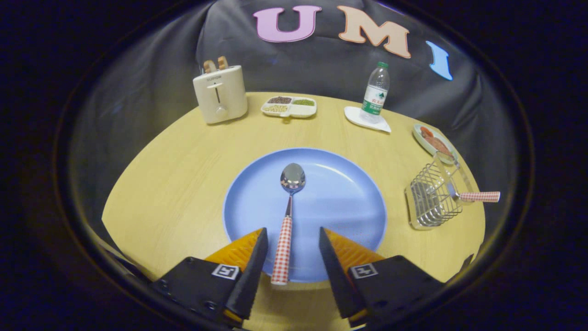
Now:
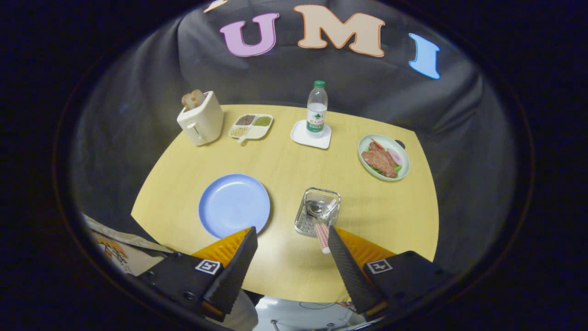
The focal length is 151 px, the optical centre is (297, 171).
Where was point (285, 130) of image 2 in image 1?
[335, 113]
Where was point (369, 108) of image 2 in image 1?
[401, 104]
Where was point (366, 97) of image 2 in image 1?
[399, 93]
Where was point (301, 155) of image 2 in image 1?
[368, 136]
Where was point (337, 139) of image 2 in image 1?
[391, 126]
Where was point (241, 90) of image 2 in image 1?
[265, 76]
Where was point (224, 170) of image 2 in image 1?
[264, 151]
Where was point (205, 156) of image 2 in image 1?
[223, 136]
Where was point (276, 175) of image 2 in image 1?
[352, 156]
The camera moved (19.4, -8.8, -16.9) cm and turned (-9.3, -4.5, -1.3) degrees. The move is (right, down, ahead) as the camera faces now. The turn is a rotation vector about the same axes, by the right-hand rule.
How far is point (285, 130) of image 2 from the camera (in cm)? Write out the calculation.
Same point in image 1: (335, 113)
Lens distortion: too large to triangulate
Estimated depth: about 53.7 cm
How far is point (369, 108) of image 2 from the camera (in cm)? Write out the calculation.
Same point in image 1: (401, 104)
Lens distortion: too large to triangulate
Estimated depth: about 56.9 cm
